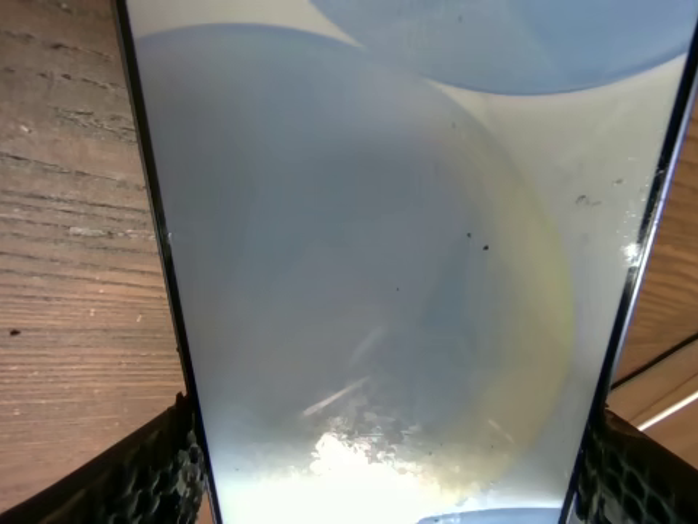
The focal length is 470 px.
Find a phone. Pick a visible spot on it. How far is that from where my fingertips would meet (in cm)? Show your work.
Where the fingertips would meet: at (391, 430), depth ≈ 9.5 cm
Phone: at (410, 152), depth ≈ 6.9 cm
Forward = object depth - fingertip depth = 6.9 - 9.5 = -2.6 cm
Right of the fingertips ≈ 0.3 cm
Down from the fingertips ≈ -5.0 cm
Distance = √(forward² + right² + down²) = √((-2.6)² + 0.3² + (-5.0)²) = 5.6 cm
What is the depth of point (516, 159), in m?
0.069
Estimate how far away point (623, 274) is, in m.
0.076
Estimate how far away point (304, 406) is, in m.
0.085
